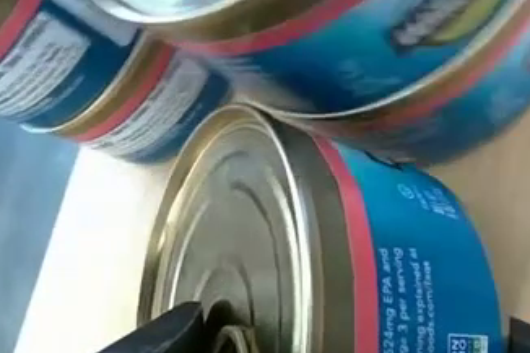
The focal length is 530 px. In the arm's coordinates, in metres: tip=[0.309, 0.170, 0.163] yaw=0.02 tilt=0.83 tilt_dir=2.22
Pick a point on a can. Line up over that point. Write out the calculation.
Can: pixel (316, 241)
Spot straight below the gripper: (339, 330)
Offset right in the image ≈ 0.014 m (as if seen from straight overhead; perspective puts the point's pixel left of the landing spot)
Offset up in the image ≈ 0.010 m
Image right, in the arm's axes = (cos(yaw), sin(yaw)) = (cos(0.02), sin(0.02)) = (1.000, 0.020)
Image up, in the arm's axes = (-sin(yaw), cos(yaw)) = (-0.020, 1.000)
Move = offset right * image right + offset up * image up = 0.014 * (1.000, 0.020) + 0.010 * (-0.020, 1.000) = (0.014, 0.010) m
New position = tip + move = (0.309, 0.170) + (0.014, 0.010) = (0.323, 0.180) m
Distance to move = sqrt(0.014^2 + 0.010^2) = 0.017 m
Lined up before the move (within 0.02 m)? 0.017 < 0.02, so yes
